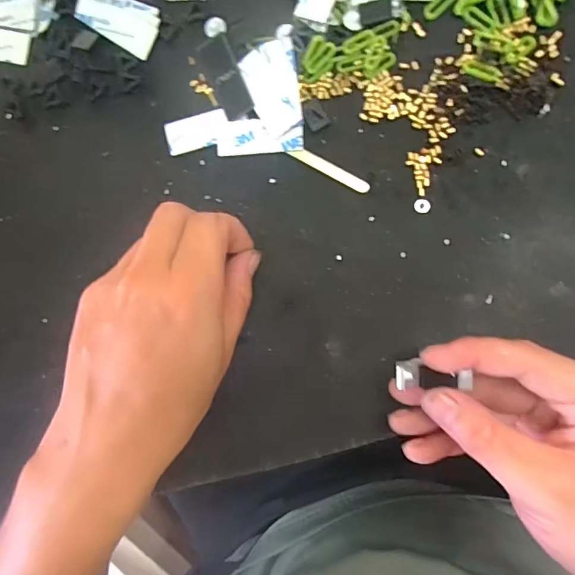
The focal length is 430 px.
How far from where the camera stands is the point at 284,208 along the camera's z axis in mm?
260

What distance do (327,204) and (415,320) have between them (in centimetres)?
8.6

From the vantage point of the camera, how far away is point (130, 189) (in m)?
0.27

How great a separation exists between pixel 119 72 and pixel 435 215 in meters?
0.21

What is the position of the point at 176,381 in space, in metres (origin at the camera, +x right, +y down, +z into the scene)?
(-0.050, 0.042, 0.194)

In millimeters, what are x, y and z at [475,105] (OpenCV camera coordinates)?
(105, -102, 242)

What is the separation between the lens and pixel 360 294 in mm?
258

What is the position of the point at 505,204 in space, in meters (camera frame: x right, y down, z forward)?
(0.123, -0.047, 0.245)

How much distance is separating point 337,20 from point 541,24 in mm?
111

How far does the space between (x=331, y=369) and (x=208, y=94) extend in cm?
18.2

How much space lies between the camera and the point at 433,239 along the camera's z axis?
251mm

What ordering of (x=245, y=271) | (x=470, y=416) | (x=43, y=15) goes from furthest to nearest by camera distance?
(x=43, y=15) → (x=245, y=271) → (x=470, y=416)

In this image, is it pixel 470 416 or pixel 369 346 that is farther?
pixel 369 346

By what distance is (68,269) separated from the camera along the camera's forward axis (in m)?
0.29

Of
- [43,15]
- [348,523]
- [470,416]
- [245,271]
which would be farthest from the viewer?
[348,523]

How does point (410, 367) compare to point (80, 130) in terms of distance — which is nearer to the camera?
point (410, 367)

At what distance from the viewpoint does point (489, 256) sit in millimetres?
248

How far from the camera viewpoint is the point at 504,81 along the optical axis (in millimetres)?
239

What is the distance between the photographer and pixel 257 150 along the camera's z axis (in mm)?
260

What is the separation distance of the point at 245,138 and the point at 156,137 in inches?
2.26

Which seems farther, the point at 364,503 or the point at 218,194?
the point at 364,503

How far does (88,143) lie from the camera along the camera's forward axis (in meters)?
0.28

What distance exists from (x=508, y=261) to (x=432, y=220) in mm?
49
